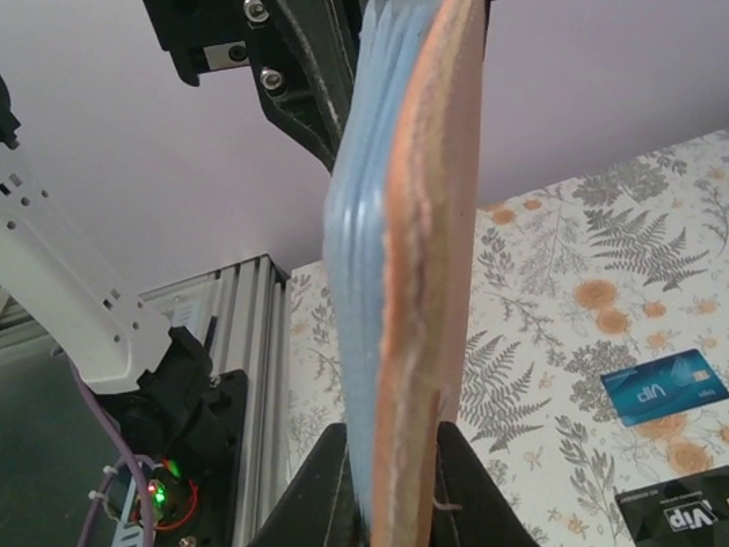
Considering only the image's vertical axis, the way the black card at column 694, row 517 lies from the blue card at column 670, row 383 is down.
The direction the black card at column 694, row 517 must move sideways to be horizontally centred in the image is left.
